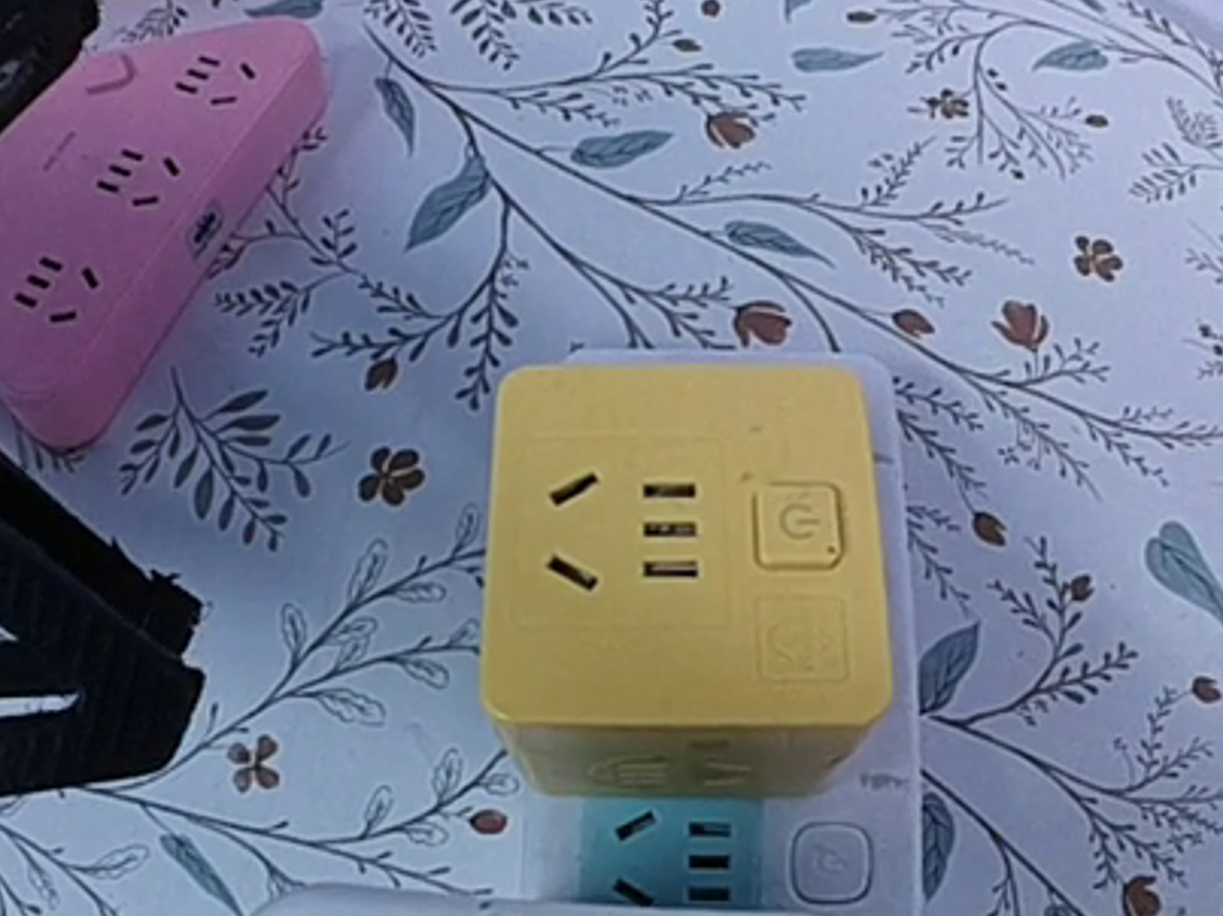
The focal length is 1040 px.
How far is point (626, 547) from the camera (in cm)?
14.8
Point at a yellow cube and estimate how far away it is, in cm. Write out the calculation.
Position in the image: (687, 641)
Opposite edges: (490, 580), (884, 580)
Apparent span = 884 - 490 = 394 px
True span ~ 5.7 cm
Depth = focal length * true span / apparent span = 1040 * 5.7 / 394 = 15.0 cm
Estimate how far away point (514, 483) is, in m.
0.154
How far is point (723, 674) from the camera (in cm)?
14.0
